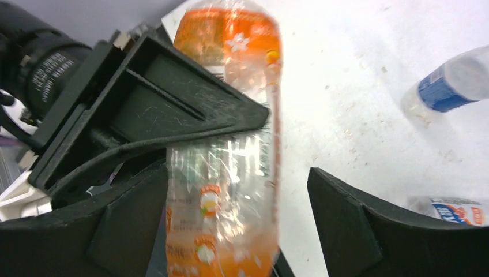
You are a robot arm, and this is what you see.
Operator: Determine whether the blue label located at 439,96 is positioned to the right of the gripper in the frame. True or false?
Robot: true
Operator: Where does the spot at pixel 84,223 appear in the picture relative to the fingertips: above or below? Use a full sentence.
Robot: The spot at pixel 84,223 appears below the fingertips in the picture.
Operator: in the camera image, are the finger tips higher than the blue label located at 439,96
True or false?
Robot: False.
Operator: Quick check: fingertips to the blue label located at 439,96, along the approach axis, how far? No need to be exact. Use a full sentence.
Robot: The approach depth from the fingertips to the blue label located at 439,96 is about 19 centimeters.
